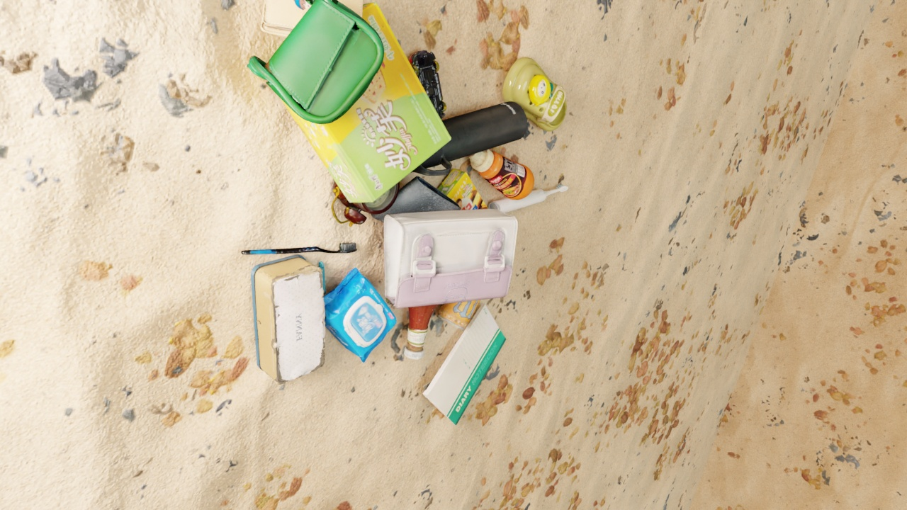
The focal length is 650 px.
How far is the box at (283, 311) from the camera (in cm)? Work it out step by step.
Edge pixels: (285, 257), (288, 381)
True size parallel to the image plane ~ 17.5 cm
Size in the image = sqrt((288 - 285)**2 + (381 - 257)**2) = 124 px
Distance = focal length * true size / size in the image = 650 * 17.5 / 124 = 91.7 cm
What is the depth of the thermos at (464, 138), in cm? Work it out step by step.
Edge pixels: (414, 170), (526, 117)
True size parallel to the image plane ~ 19.8 cm
Size in the image = sqrt((526 - 414)**2 + (170 - 117)**2) = 124 px
Distance = focal length * true size / size in the image = 650 * 19.8 / 124 = 103.8 cm
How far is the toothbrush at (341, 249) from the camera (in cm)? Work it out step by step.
Edge pixels: (242, 254), (356, 246)
True size parallel to the image plane ~ 16.3 cm
Size in the image = sqrt((356 - 242)**2 + (254 - 246)**2) = 114 px
Distance = focal length * true size / size in the image = 650 * 16.3 / 114 = 92.9 cm
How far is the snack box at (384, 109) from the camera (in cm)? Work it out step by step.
Edge pixels: (363, 7), (450, 140)
True size parallel to the image plane ~ 20.8 cm
Size in the image = sqrt((450 - 363)**2 + (140 - 7)**2) = 159 px
Distance = focal length * true size / size in the image = 650 * 20.8 / 159 = 85.0 cm
